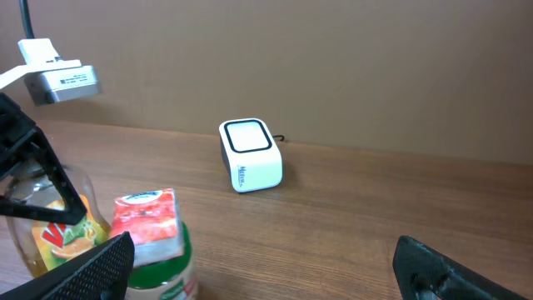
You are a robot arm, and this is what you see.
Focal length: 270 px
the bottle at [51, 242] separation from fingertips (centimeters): 21
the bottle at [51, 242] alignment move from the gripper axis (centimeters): left by 17; down by 8
